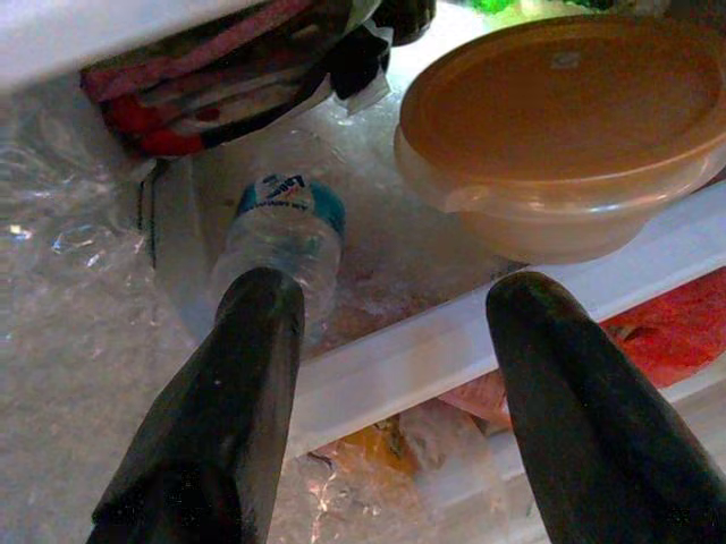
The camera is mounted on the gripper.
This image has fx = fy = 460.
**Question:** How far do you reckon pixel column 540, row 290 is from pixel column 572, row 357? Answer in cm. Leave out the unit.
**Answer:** 2.3

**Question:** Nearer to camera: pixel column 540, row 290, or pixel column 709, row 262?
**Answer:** pixel column 540, row 290

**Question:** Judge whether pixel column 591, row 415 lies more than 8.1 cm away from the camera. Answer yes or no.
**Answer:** no

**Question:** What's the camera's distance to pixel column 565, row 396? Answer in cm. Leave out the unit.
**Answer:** 6.7

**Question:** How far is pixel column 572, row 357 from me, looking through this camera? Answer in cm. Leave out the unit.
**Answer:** 6.9

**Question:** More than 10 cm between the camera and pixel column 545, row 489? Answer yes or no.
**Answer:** no

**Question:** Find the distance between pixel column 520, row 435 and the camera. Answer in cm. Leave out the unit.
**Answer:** 8.7

